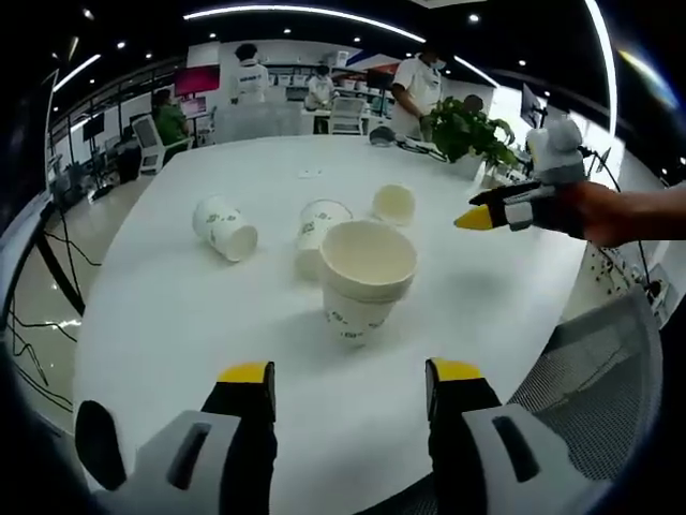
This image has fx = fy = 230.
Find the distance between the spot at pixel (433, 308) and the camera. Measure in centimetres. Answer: 25.7cm
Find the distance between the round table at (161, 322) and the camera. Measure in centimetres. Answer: 18.6cm
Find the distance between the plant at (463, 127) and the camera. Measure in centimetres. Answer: 59.7cm
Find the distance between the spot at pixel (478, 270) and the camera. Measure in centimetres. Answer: 32.4cm
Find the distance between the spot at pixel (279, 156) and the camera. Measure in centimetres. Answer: 66.4cm
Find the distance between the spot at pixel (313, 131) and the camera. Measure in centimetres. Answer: 254.7cm
